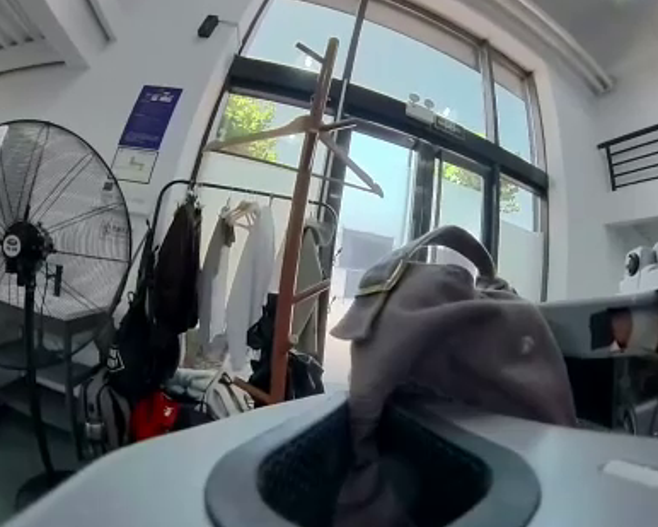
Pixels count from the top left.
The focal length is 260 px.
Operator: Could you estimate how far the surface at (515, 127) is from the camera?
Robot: I'd estimate 2.50 m.
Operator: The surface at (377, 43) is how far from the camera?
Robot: Roughly 2.08 m from the viewpoint.
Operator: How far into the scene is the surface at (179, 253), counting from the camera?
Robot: That's 1.12 m.
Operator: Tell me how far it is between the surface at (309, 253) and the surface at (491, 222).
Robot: Approximately 1.94 m.
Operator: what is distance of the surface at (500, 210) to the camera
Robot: Close to 2.29 m.
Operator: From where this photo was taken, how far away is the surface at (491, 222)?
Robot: 2.18 m from the camera.
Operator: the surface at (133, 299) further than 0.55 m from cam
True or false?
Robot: true
